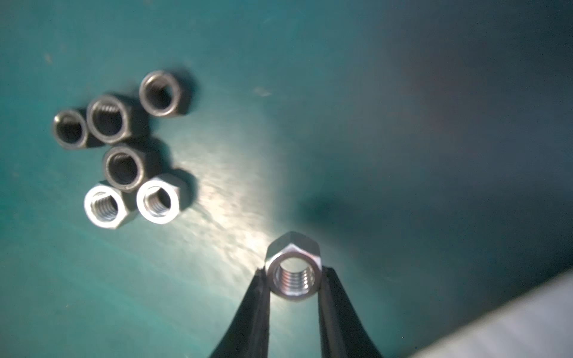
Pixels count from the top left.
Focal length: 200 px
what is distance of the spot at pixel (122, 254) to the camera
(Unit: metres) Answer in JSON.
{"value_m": 0.127}

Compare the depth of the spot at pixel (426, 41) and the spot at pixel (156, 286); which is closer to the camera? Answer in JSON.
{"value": "spot at pixel (426, 41)"}

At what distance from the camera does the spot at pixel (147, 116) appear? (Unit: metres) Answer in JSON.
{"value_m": 0.116}

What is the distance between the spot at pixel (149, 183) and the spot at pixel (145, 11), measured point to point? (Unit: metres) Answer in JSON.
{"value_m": 0.087}

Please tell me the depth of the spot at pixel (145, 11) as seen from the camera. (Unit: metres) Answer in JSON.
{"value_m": 0.109}

